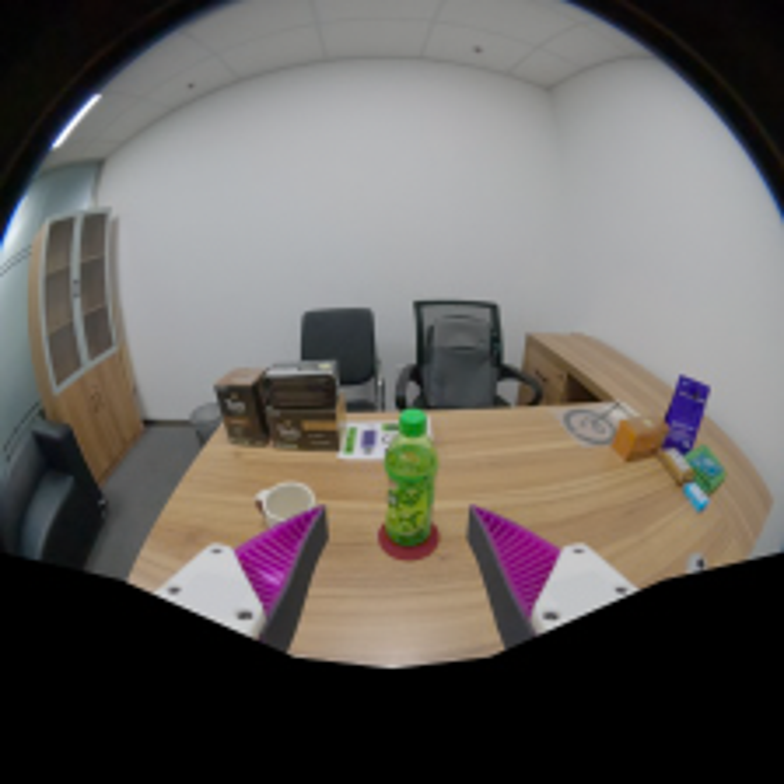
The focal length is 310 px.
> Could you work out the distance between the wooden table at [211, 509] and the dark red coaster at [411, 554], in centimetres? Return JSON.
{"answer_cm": 35}
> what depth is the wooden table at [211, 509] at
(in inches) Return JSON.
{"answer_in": 17}
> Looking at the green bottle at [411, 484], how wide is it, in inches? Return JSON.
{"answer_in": 2}
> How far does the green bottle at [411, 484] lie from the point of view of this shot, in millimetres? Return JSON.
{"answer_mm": 335}
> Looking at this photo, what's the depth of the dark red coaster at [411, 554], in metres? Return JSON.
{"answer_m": 0.38}
